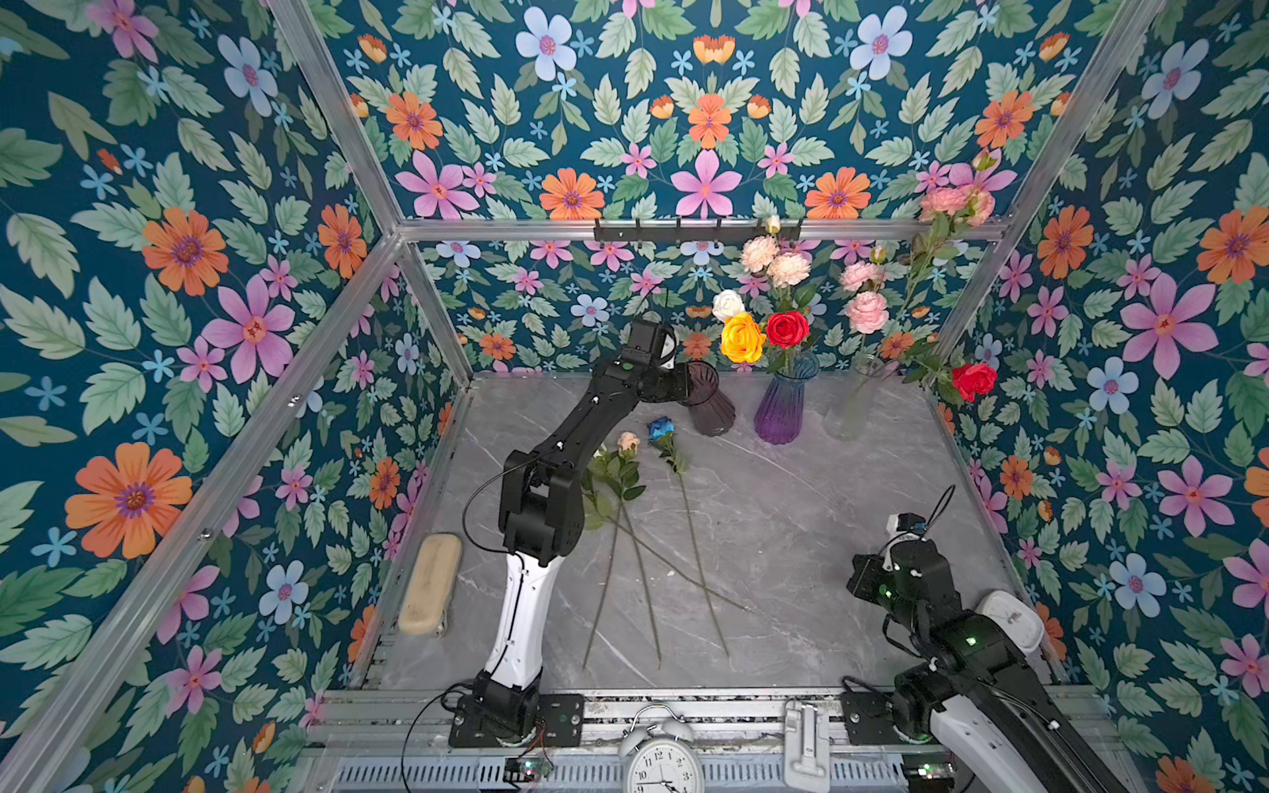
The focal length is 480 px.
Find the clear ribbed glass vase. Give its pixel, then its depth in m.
(858, 402), 1.027 m
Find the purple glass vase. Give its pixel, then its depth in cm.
(780, 414), 102.0 cm
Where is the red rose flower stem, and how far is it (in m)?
(961, 384), 0.716 m
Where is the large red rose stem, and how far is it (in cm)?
(788, 330), 69.4 cm
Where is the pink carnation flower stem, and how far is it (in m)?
(867, 306), 0.874 m
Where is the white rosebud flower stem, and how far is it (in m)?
(726, 302), 0.745 m
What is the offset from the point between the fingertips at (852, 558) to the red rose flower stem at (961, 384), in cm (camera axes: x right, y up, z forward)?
12.0, 28.8, -10.8
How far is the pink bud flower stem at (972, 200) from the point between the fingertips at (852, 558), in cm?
66.8
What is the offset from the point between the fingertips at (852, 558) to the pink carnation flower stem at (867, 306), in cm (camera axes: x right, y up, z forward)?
4.5, 44.0, 5.1
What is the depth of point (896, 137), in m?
0.827
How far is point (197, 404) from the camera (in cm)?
57.9
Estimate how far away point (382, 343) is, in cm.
94.0
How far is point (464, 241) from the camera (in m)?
0.977
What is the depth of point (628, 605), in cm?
87.1
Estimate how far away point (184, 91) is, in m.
0.560
